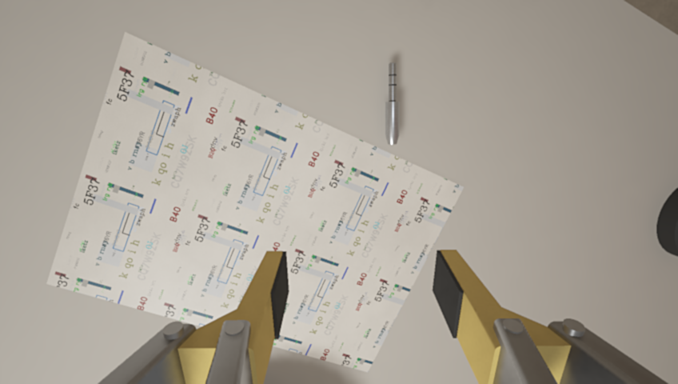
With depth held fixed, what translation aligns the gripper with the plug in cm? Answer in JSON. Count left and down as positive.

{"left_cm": -3, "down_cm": -4}

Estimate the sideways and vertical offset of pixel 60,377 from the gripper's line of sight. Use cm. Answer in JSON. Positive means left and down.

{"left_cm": 25, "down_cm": 18}

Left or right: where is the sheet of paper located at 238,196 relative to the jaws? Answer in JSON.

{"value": "left"}

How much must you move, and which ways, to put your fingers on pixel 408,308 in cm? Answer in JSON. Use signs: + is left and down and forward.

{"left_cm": -6, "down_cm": 15, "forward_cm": 16}

